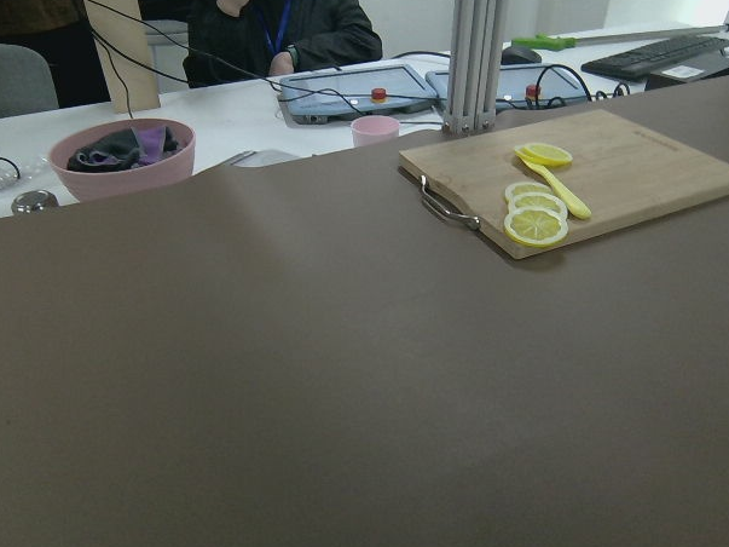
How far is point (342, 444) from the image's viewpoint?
1.208 ft

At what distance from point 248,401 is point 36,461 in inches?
5.44

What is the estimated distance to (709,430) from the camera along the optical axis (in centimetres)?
37.2

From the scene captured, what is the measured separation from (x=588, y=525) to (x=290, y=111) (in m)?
0.943

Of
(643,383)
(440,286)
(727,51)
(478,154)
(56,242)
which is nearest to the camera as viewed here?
(643,383)

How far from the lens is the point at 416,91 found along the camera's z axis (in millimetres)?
1157

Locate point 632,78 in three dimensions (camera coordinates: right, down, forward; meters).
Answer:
(0.596, -0.434, 1.252)

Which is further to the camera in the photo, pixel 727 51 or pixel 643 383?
pixel 727 51

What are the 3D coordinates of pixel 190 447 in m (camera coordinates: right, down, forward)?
(-0.114, 0.114, 0.368)

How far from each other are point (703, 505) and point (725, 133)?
2.043 feet

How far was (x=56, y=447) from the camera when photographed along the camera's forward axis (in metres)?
0.369

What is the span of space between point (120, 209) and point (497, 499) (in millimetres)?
497

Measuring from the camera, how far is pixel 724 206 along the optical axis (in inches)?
24.00

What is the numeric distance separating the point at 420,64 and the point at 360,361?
108.6 centimetres

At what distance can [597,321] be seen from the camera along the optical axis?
462 mm

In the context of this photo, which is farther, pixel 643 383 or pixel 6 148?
pixel 6 148

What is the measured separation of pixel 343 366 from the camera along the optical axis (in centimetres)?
42.5

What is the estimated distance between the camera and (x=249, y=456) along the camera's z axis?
1.186 ft

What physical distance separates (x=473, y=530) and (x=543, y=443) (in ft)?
0.262

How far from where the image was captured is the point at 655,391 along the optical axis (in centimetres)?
40.0

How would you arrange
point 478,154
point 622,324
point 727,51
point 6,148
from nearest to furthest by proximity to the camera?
point 622,324, point 478,154, point 6,148, point 727,51

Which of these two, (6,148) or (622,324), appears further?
(6,148)

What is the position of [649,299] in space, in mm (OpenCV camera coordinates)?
(244, 22, 482)
